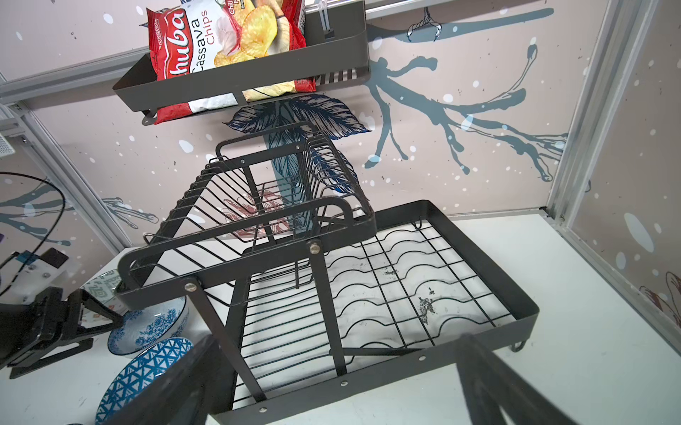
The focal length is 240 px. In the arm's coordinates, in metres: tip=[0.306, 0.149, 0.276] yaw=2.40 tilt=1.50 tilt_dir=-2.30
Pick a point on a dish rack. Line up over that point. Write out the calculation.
Dish rack: pixel (348, 293)
Where the gripper would land: below the picture
Error right in the picture: about -0.014 m
Error up in the picture: about 0.235 m
Picture right, in the arm's axes = (cos(yaw), sin(yaw)) = (cos(2.40), sin(2.40)) = (-0.737, 0.675)
Picture up, in the arm's axes = (-sin(yaw), cos(yaw)) = (-0.675, -0.737)
Move = error right * picture right + error up * picture up = -0.014 * (-0.737, 0.675) + 0.235 * (-0.675, -0.737) = (-0.148, -0.183) m
Goal = tip + move = (0.306, 0.149) + (-0.148, -0.183) = (0.158, -0.034) m
Distance to move = sqrt((-0.148)^2 + (-0.183)^2) = 0.235 m
Lined up before moving (within 0.02 m)? 0.235 >= 0.02, so no
